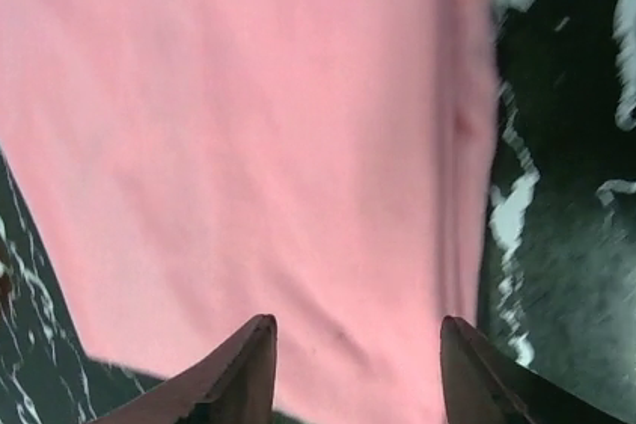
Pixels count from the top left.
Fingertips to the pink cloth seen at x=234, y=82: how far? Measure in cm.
10.8cm

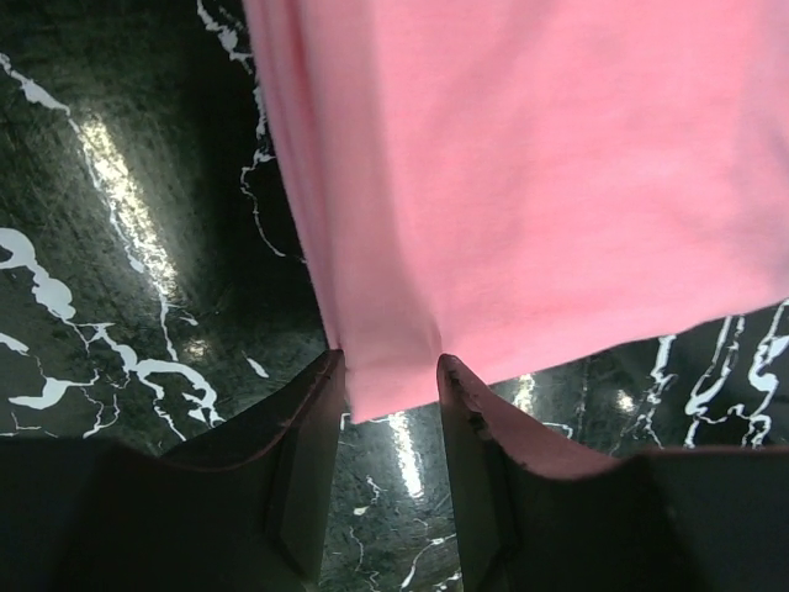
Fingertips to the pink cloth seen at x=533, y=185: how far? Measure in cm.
6.7cm

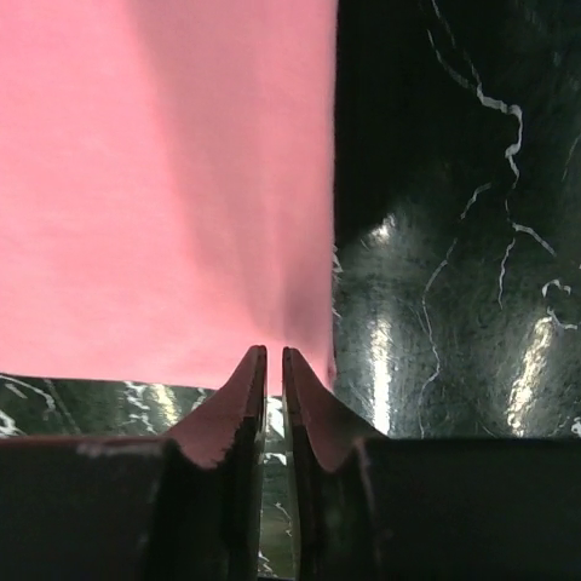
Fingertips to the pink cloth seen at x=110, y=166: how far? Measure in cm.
7.6cm

